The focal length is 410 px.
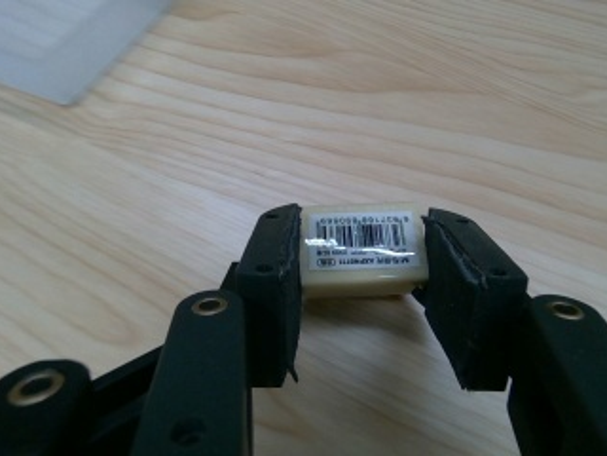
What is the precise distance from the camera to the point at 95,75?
15.9cm

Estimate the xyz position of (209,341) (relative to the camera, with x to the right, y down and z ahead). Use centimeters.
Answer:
(-1.4, 1.7, 6.2)

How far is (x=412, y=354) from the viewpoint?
0.355ft

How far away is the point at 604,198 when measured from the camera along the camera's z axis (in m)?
0.132

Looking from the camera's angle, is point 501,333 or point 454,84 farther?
point 454,84

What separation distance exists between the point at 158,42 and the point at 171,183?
70 mm

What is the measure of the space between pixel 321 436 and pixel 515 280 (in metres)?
0.061

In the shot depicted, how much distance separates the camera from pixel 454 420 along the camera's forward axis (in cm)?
10.0

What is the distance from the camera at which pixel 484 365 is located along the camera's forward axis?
7.2 centimetres

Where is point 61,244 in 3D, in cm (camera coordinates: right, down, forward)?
(-7.0, 0.5, 12.4)

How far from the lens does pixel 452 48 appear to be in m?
0.168

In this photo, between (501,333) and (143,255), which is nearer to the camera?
(501,333)

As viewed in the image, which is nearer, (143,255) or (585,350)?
(585,350)

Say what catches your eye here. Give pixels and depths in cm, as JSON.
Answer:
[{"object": "small cream eraser", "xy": [363, 251], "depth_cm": 9.3}]

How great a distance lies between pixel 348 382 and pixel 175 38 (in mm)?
147

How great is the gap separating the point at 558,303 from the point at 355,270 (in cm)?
4.0

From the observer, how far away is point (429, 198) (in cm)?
13.2

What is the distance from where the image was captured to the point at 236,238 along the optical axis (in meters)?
0.125
